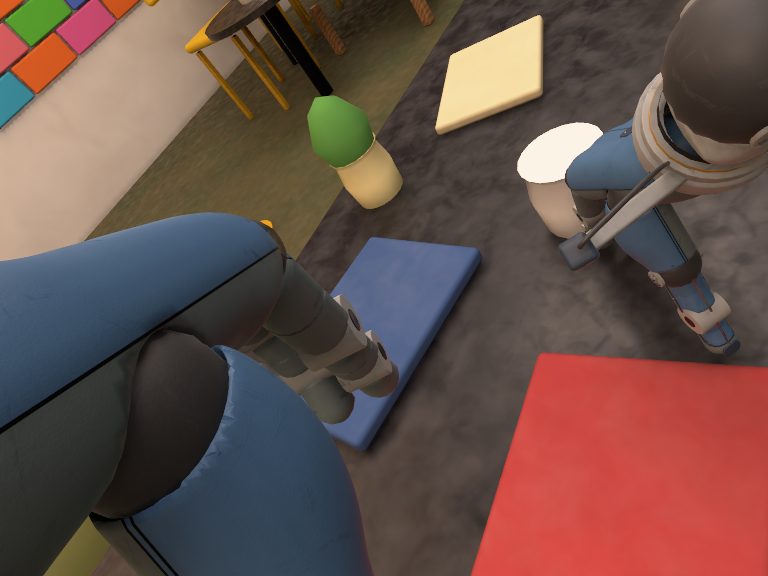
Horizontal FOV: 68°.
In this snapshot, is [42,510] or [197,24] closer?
[42,510]

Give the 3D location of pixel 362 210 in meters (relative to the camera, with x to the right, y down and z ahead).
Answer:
(-0.039, -0.141, 1.041)

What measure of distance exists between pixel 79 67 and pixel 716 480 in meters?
3.892

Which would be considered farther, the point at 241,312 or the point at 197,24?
the point at 197,24

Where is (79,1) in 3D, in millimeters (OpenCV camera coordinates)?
(-1791, -1685, 3371)

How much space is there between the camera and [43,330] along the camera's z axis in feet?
0.297

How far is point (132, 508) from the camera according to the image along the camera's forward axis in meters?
0.107

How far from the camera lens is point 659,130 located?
14.15 inches

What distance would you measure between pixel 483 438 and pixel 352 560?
1.657 feet

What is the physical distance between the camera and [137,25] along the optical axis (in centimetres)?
365.3

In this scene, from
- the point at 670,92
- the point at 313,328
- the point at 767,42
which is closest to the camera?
the point at 313,328

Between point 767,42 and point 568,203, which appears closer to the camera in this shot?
point 767,42

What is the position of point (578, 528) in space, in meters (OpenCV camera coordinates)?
(0.163, 0.202, 0.480)

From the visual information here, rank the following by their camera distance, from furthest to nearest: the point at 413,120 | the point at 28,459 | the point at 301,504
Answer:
the point at 413,120
the point at 301,504
the point at 28,459

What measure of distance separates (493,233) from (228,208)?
2013mm

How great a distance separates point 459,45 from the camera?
1.273 meters

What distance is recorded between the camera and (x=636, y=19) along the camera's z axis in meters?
0.969

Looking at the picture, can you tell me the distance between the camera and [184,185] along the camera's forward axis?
3.135 meters

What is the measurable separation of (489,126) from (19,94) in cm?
317.7

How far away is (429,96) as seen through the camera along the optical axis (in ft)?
3.909

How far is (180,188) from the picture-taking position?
3.138 meters

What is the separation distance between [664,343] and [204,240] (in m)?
0.538

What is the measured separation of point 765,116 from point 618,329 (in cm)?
36.7
